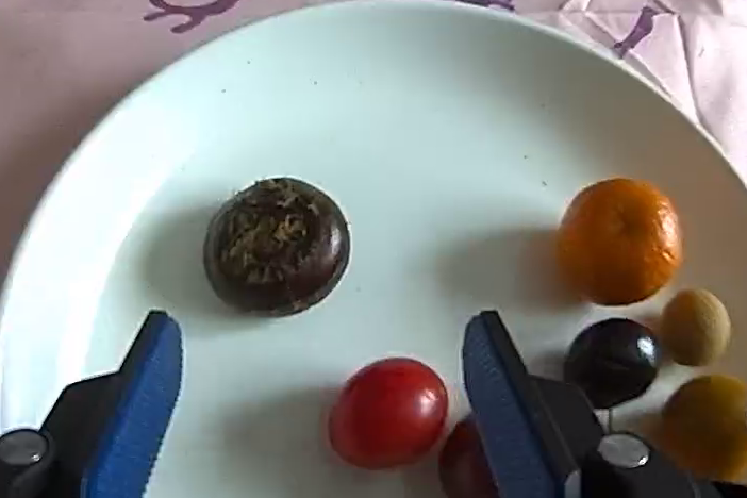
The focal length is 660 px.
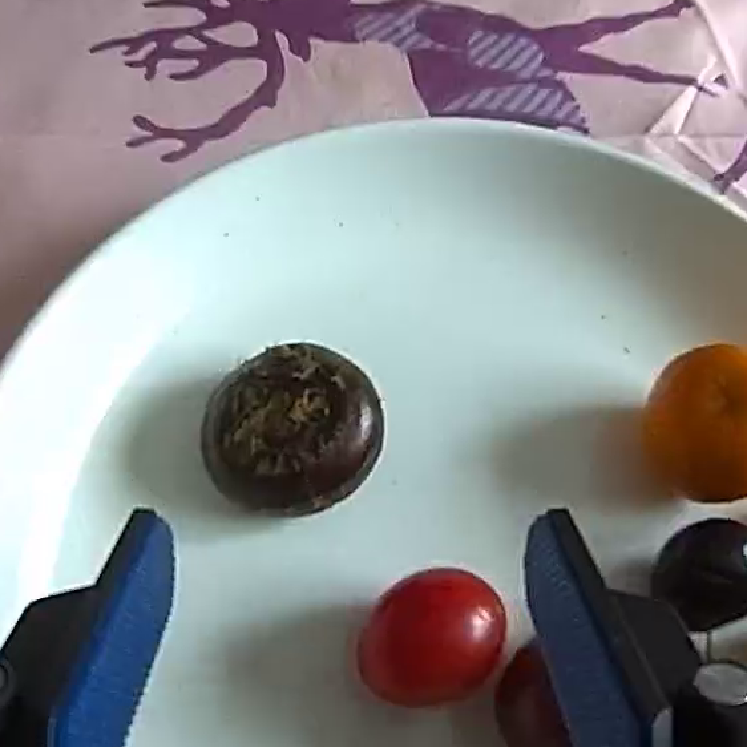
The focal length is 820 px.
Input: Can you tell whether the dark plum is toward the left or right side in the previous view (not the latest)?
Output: right
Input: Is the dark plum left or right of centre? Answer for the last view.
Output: right
